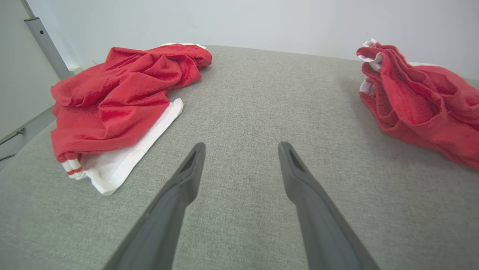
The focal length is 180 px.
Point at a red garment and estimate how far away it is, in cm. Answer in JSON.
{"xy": [112, 103], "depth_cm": 19.9}
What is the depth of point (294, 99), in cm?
25.2
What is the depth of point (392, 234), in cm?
14.8
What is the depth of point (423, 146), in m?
0.20
